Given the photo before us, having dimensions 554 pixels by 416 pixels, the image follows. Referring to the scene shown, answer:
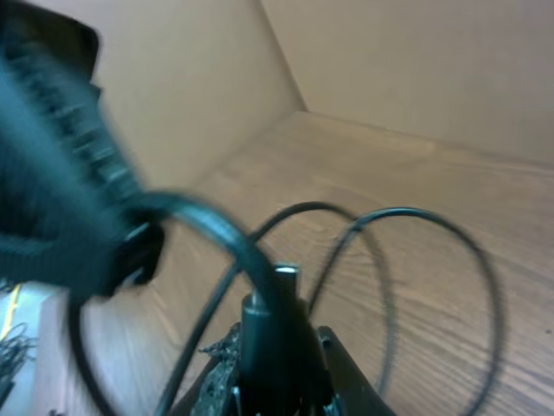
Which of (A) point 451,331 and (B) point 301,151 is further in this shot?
(B) point 301,151

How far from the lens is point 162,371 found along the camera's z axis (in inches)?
21.54

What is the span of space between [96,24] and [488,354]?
2.797 feet

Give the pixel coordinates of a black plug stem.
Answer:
(276, 303)

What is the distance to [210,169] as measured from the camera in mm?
986

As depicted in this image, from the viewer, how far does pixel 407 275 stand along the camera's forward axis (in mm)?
468

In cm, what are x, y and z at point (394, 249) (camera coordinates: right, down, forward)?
(16.2, 5.6, 51.1)

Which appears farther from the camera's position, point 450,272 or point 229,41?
point 229,41

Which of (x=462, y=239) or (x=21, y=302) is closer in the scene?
(x=462, y=239)

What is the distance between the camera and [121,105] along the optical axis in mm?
824

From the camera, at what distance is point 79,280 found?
71 millimetres

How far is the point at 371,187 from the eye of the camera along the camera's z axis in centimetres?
63.4

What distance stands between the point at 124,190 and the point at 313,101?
910mm

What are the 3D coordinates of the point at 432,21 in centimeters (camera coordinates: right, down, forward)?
(21.3, -25.6, 50.0)

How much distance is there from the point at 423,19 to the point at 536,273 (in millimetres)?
363

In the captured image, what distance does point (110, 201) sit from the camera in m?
0.072

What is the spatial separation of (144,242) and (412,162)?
24.47 inches

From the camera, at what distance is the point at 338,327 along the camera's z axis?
18.09 inches
